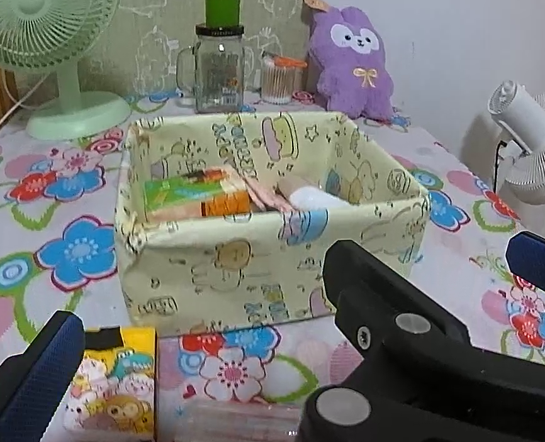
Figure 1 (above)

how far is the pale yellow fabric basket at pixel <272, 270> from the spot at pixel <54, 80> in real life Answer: ~61.1 cm
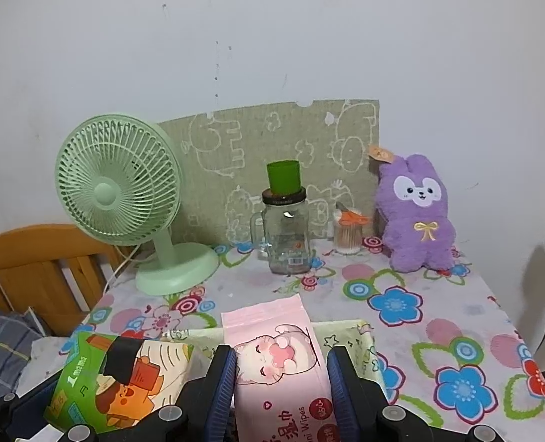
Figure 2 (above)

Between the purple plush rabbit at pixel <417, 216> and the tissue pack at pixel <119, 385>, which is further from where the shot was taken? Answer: the purple plush rabbit
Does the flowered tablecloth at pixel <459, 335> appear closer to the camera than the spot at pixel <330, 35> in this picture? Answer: yep
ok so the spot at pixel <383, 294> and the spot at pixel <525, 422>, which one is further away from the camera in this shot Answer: the spot at pixel <383, 294>
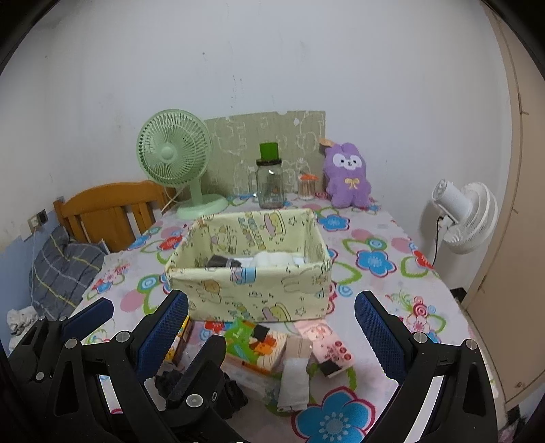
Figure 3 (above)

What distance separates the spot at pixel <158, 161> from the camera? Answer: ~46.0 cm
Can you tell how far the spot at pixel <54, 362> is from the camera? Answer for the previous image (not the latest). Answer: ~36.3 cm
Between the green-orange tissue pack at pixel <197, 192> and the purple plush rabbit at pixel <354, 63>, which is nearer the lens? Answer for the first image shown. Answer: the green-orange tissue pack
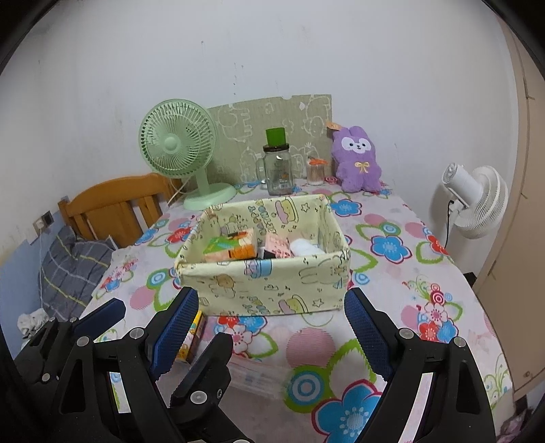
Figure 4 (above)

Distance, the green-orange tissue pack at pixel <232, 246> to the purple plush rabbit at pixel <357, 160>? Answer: ~44.3 cm
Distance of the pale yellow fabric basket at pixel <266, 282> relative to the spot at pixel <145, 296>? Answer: ~24.2 cm
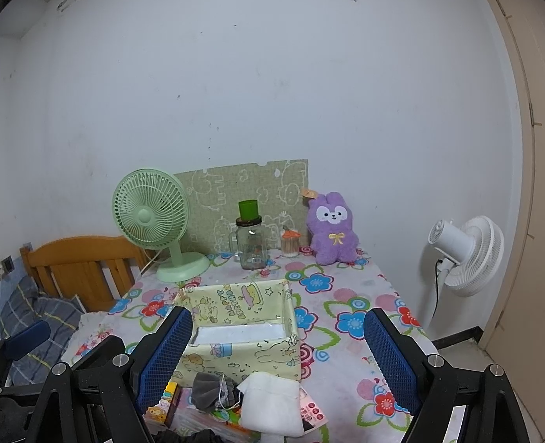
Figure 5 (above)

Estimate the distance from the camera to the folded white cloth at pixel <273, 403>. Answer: ~22.0 cm
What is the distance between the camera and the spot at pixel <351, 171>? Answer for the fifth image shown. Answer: ~73.1 cm
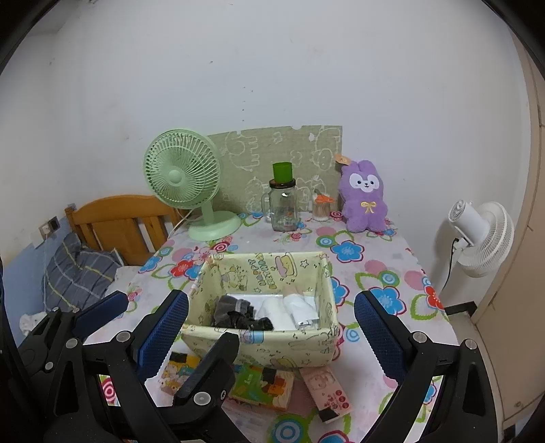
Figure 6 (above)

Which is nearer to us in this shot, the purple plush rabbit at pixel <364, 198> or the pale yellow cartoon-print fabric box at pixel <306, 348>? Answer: the pale yellow cartoon-print fabric box
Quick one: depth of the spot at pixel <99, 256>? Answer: ~80.0 cm
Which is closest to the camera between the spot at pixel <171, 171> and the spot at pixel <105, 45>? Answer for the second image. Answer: the spot at pixel <171, 171>
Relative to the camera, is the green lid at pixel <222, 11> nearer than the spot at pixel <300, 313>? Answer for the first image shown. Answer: nope
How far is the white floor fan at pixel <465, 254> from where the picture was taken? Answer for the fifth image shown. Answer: ~58.8 cm
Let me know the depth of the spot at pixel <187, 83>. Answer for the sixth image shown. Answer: ~52.6 cm
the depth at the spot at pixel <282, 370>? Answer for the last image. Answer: ~25.3 cm
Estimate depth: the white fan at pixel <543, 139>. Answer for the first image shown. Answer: ~68.0 cm
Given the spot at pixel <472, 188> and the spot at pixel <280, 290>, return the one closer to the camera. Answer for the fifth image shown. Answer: the spot at pixel <280, 290>
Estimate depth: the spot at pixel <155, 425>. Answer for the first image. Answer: ~18.3 cm
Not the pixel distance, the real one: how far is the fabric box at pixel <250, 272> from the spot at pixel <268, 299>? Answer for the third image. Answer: ~4.7 cm
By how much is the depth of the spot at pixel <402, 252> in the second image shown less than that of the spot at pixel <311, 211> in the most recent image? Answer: 21.6 cm
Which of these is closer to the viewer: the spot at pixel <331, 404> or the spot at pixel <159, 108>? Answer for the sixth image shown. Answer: the spot at pixel <331, 404>
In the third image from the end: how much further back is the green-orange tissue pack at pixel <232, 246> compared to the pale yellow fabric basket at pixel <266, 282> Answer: ~5.7 cm
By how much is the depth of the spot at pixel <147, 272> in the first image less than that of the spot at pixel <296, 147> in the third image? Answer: 44.6 cm
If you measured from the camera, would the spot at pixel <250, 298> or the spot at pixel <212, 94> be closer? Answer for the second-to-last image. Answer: the spot at pixel <250, 298>
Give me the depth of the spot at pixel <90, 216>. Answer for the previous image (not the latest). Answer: ~76.5 cm
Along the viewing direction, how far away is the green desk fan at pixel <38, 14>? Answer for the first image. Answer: ~34.5 cm
